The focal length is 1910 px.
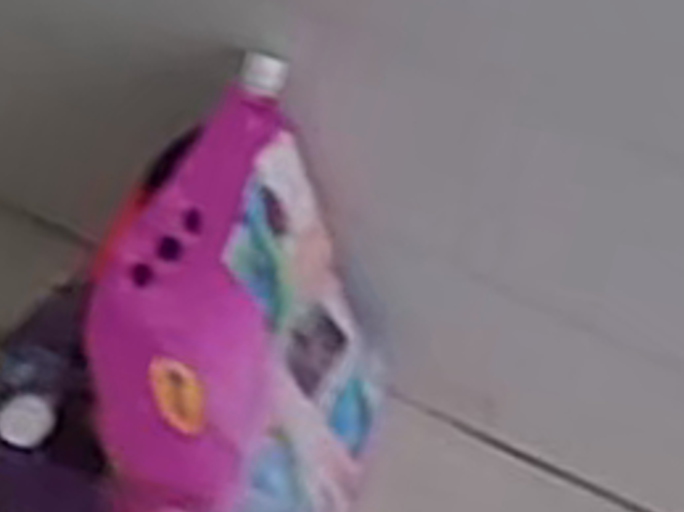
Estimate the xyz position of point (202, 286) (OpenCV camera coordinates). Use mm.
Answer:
(-114, 25, 1569)

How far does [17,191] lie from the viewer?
2.025 metres

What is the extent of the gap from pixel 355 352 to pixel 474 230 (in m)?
0.166

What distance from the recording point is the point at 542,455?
6.201ft

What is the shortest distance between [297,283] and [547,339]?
243 mm

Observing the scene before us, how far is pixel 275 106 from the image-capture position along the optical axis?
1.644 metres

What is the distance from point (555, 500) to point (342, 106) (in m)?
0.468

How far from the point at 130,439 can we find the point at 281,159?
0.972 feet

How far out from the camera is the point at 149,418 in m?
1.532

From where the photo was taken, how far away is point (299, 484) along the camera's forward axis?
64.07 inches

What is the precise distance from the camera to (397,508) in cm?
185.1

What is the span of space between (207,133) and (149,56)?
0.562 ft

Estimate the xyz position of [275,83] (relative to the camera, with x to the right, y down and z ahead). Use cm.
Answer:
(-5.7, -14.9, 166.8)

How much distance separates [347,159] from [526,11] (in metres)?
0.296

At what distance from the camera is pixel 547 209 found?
165.7cm

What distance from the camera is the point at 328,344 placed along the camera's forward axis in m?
1.741

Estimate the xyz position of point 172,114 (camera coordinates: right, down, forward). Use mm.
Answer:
(-155, -130, 1784)

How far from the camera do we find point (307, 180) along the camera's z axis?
170.1cm
